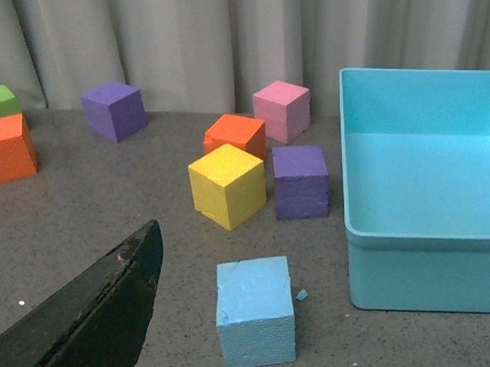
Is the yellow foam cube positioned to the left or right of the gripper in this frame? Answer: Left.
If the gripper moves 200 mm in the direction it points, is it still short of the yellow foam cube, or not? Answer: Yep.
